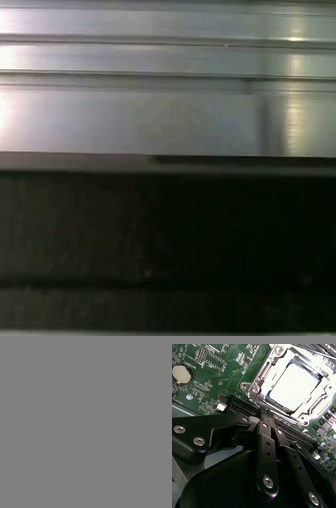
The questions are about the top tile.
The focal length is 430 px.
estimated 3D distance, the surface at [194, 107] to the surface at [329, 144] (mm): 72
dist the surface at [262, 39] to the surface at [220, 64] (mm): 24
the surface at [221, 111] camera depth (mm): 215
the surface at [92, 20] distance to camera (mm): 201
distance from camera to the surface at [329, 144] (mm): 218
